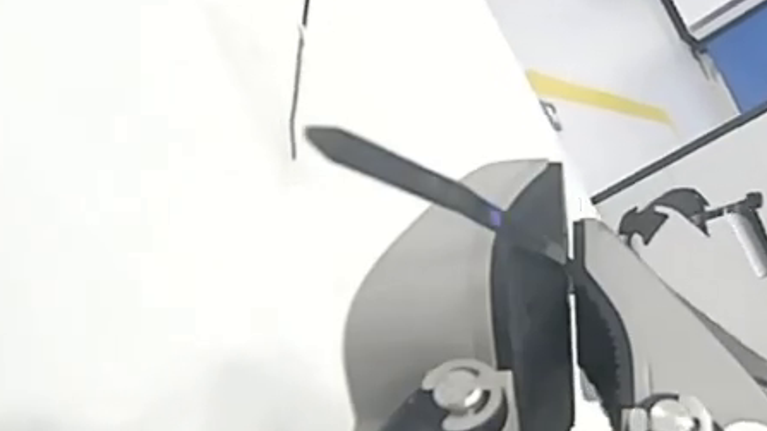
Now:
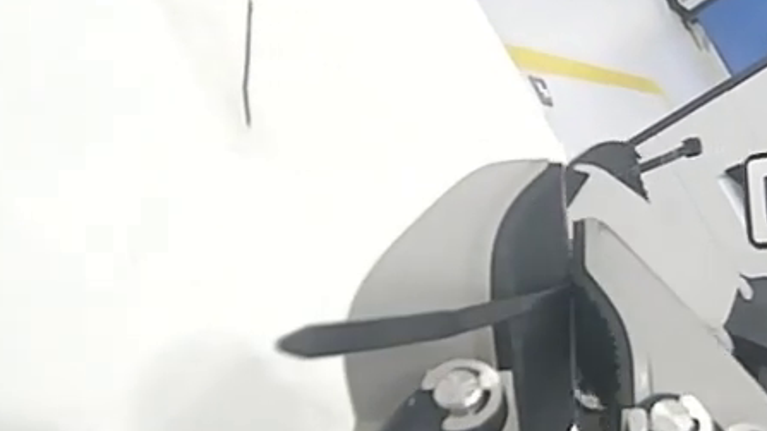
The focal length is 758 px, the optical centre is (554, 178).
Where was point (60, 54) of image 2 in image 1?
[116, 78]
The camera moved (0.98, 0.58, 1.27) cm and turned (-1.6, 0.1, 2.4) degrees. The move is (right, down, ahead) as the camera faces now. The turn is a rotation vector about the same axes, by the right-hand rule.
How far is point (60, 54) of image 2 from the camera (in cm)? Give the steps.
Same point in image 1: (116, 78)
Lens distortion: small
With the camera's turn undone = (116, 78) rotated by (1.6, -0.1, -2.4) degrees = (108, 75)
Shift in x = 108 - 60 = 48 px
Pixels from centre = 108 - 554 = -446 px
Depth = (focal length × move right - pixels from centre × move ahead) / shift = (758 × 0.98 - (-446) × 1.27) / 48 = (742.84 - (-566.42)) / 48 = 1309.26 / 48 = 27.3 cm
